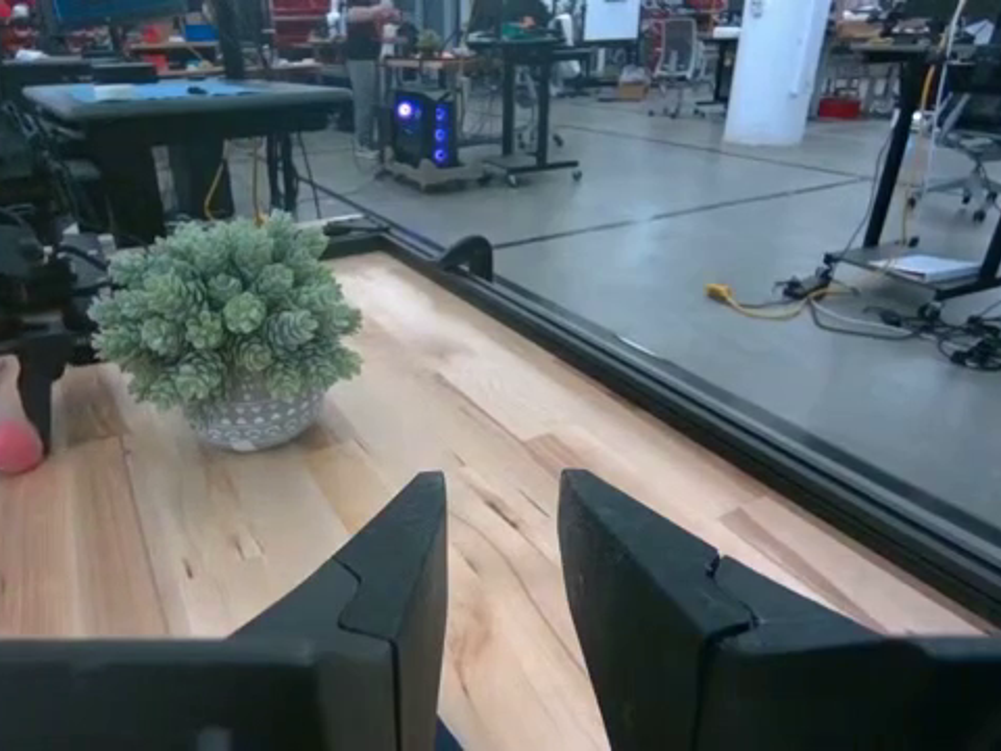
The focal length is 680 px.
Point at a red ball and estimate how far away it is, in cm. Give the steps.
Location: (11, 441)
Opposite edges: (15, 420), (15, 472)
Size in pixels = 472 - 420 = 52 px
Real size: about 3.2 cm
Depth = focal length * real size / size in pixels = 680 * 3.2 / 52 = 41.8 cm
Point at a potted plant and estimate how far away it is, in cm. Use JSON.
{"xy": [224, 316], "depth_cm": 35.5}
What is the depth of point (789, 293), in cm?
288.2
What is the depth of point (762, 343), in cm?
248.1
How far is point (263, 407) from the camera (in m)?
0.394
